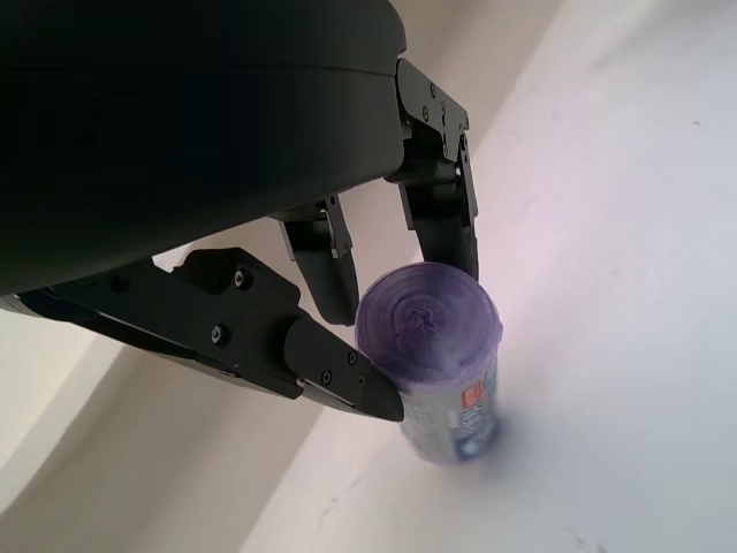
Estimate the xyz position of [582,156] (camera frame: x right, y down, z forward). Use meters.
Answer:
(0.118, -0.064, 0.247)

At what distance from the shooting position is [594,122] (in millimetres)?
252

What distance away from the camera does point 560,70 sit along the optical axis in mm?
311

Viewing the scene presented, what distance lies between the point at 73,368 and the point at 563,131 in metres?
0.557

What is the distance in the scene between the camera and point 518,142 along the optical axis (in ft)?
1.005

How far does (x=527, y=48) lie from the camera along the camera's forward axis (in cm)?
37.0

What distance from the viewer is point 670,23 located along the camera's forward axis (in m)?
0.243

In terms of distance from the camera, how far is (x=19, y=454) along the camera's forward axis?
0.522 metres

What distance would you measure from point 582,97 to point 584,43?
59 mm

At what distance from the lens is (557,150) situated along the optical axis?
0.268 meters

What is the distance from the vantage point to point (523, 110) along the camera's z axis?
0.325 metres

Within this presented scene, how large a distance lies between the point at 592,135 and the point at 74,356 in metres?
0.563

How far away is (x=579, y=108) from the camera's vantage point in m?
0.270

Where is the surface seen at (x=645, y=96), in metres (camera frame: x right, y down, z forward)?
(0.143, -0.091, 0.231)

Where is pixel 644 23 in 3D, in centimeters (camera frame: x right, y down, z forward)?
(16.2, -14.5, 26.1)
